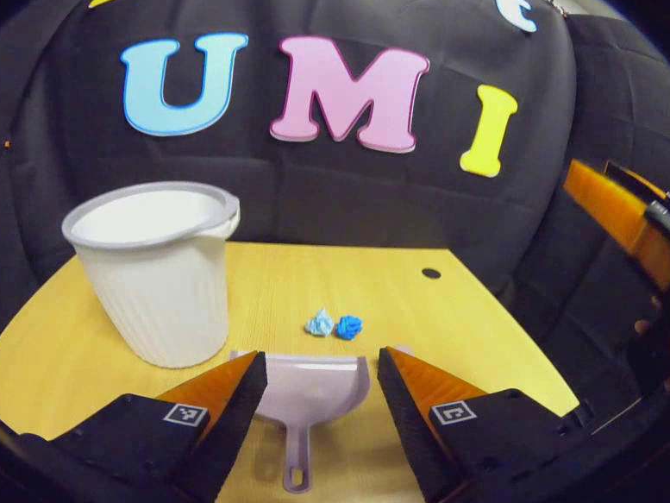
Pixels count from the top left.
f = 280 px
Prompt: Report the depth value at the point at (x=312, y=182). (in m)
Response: 0.555

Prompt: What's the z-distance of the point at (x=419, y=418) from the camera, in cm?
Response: 7.7

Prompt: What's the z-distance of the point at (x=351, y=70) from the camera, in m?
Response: 0.417

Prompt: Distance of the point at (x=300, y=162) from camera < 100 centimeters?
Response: Yes.

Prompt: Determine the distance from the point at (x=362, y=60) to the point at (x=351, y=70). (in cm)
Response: 3.4

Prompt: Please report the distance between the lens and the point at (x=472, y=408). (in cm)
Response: 7.1

